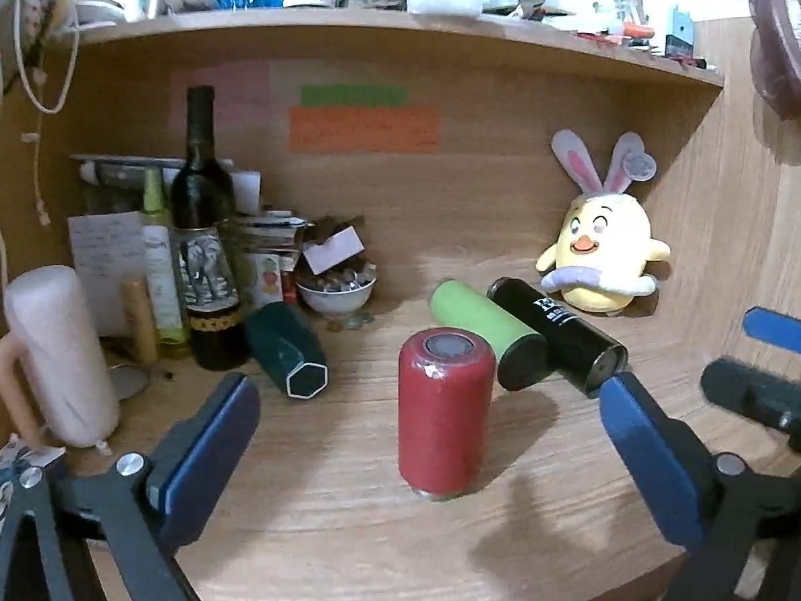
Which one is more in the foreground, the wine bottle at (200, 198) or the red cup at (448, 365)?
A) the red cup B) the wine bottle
A
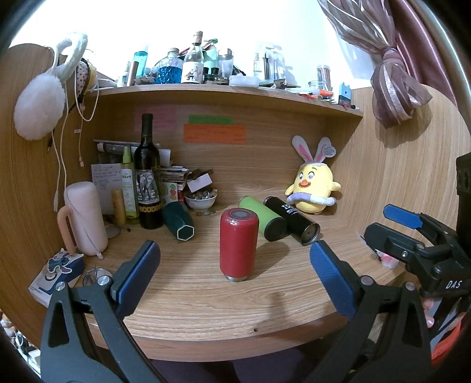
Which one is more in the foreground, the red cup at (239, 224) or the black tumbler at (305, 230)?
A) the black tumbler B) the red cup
B
